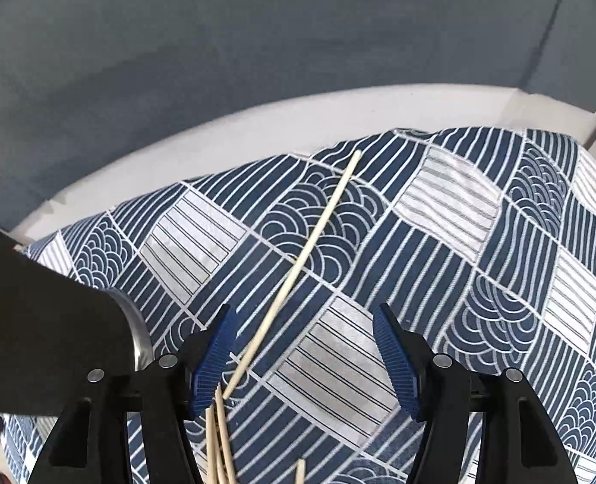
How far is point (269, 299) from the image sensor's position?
16.9 cm

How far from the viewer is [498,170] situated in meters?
0.17

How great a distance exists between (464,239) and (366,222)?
0.07 m

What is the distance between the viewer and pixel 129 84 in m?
0.17

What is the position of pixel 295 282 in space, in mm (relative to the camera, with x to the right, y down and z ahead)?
(-1, 26, 171)

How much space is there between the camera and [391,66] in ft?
0.65

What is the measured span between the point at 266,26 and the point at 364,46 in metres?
0.09

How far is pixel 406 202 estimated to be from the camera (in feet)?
0.59

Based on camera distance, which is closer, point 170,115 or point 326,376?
point 326,376

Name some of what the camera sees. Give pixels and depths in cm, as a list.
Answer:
- grey backdrop (259, 42): 16.8 cm

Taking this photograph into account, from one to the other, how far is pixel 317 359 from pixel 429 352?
0.280 ft

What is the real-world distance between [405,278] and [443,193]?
7.4 cm

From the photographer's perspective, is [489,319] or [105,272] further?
[105,272]

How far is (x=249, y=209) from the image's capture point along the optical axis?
19.8cm

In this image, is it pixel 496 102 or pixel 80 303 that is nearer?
pixel 80 303

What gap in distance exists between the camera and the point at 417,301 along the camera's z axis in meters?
0.15

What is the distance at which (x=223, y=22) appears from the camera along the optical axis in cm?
14.5

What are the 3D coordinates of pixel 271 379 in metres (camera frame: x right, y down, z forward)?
(-0.016, 0.085, 0.148)
